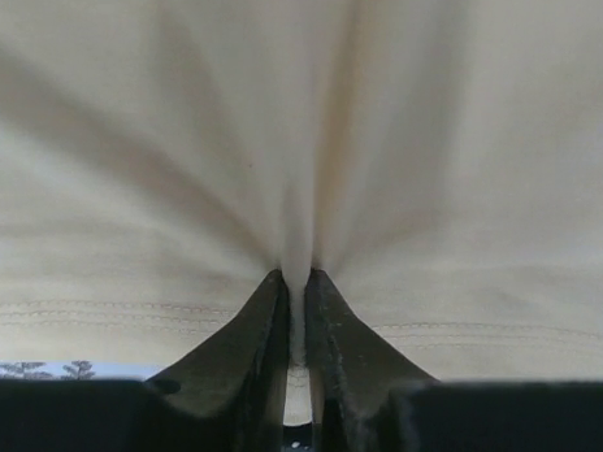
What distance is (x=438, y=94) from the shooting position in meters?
0.123

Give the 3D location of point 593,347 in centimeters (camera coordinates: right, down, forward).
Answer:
(8.3, 3.4, 15.9)

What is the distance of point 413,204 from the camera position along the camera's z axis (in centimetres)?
13.6

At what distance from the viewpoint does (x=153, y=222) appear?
5.55 inches

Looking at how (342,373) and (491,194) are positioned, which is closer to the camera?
(342,373)

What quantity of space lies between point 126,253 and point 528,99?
0.104 m

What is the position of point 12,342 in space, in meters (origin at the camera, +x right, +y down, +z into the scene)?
(-0.082, 0.033, 0.159)

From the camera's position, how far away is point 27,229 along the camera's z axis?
143mm

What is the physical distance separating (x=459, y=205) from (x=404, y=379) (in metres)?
0.068

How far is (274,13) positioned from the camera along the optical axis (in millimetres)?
115

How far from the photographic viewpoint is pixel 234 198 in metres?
0.137

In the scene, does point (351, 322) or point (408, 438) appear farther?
point (351, 322)

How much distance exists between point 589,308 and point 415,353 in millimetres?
49

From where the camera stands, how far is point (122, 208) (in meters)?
0.139

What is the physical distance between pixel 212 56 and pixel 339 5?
2.9cm

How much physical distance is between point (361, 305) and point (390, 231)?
0.023 metres

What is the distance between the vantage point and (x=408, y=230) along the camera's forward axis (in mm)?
139

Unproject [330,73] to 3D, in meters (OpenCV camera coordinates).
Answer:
(0.006, -0.033, 0.122)

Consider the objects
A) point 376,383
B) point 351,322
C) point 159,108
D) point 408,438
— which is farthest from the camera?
point 159,108

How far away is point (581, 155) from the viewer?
131 millimetres

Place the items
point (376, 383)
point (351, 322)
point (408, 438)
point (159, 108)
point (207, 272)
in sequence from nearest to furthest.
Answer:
1. point (408, 438)
2. point (376, 383)
3. point (351, 322)
4. point (159, 108)
5. point (207, 272)

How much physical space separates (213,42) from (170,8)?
0.011m

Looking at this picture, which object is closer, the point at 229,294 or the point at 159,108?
the point at 159,108
